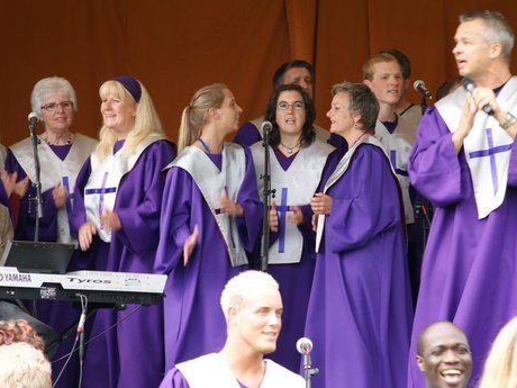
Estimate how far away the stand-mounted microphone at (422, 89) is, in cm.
1870.3
